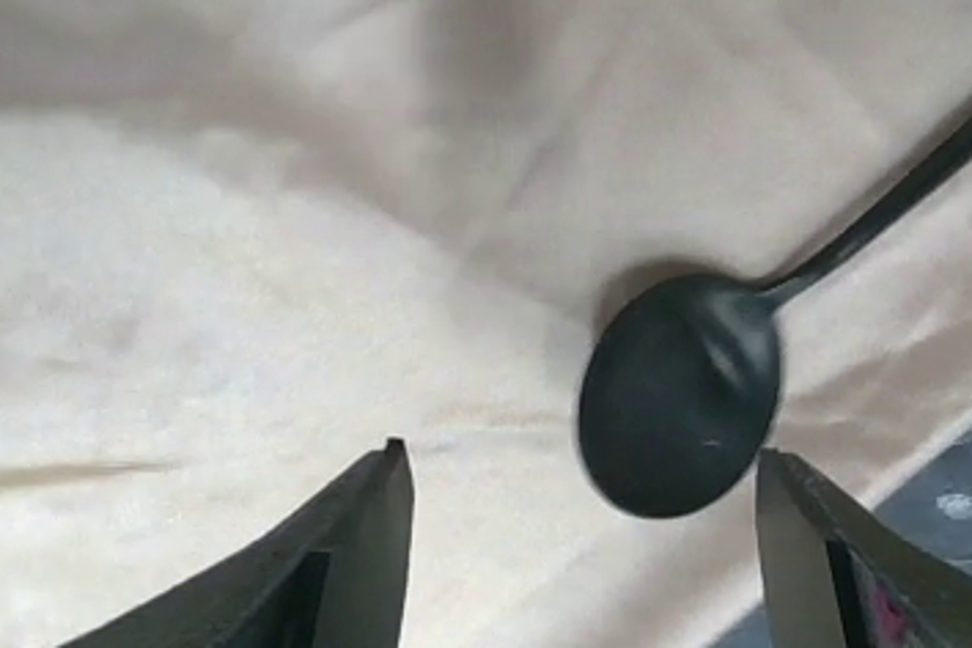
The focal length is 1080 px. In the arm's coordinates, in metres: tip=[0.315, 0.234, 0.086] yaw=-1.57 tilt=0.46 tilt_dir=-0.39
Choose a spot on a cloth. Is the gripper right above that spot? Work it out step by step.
Cloth: at (251, 45)
Where the gripper would land: (511, 259)
Error right in the picture: about -0.046 m
Error up in the picture: about 0.045 m
Picture right, in the arm's axes = (cos(yaw), sin(yaw)) = (cos(-1.57), sin(-1.57)) = (0.001, -1.000)
Picture up, in the arm's axes = (-sin(yaw), cos(yaw)) = (1.000, 0.001)
Move = error right * picture right + error up * picture up = -0.046 * (0.001, -1.000) + 0.045 * (1.000, 0.001) = (0.045, 0.046) m
New position = tip + move = (0.315, 0.234) + (0.045, 0.046) = (0.360, 0.280) m
Length of the move = sqrt(0.045^2 + 0.046^2) = 0.064 m
Lined up (within 0.02 m)? 0.064 >= 0.02, so no
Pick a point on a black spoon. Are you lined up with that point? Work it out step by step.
Black spoon: at (685, 377)
Where the gripper would land: (511, 259)
Error right in the picture: about 0.033 m
Error up in the picture: about -0.023 m
Picture right, in the arm's axes = (cos(yaw), sin(yaw)) = (cos(-1.57), sin(-1.57)) = (0.001, -1.000)
Picture up, in the arm's axes = (-sin(yaw), cos(yaw)) = (1.000, 0.001)
Move = error right * picture right + error up * picture up = 0.033 * (0.001, -1.000) + (-0.023) * (1.000, 0.001) = (-0.023, -0.033) m
New position = tip + move = (0.315, 0.234) + (-0.023, -0.033) = (0.292, 0.201) m
Length of the move = sqrt((-0.023)^2 + (-0.033)^2) = 0.040 m
Lined up (within 0.02 m)? 0.040 >= 0.02, so no
